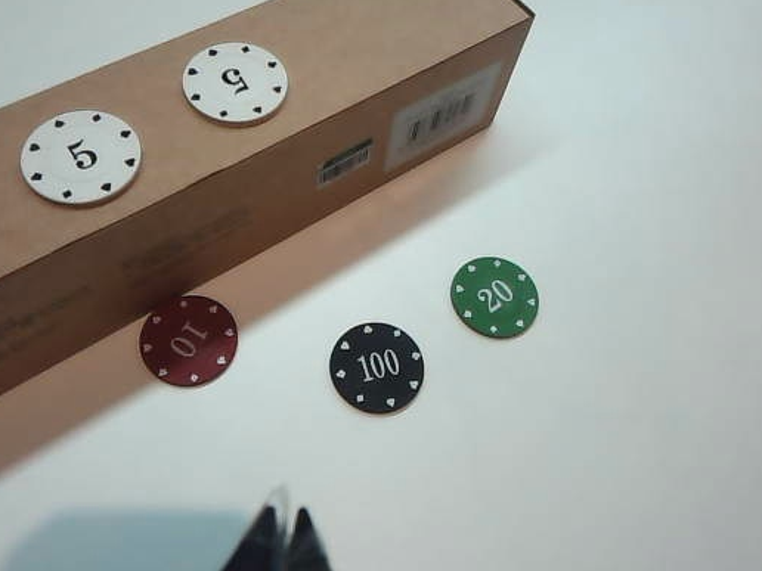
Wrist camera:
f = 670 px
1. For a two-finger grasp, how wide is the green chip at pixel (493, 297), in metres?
0.039 metres
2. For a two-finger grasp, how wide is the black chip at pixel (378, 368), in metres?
0.039 metres
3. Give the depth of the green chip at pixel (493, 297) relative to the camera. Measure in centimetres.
29.2 centimetres
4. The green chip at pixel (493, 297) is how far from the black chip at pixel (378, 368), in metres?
0.062 metres
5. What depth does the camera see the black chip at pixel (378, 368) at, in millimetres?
271 millimetres
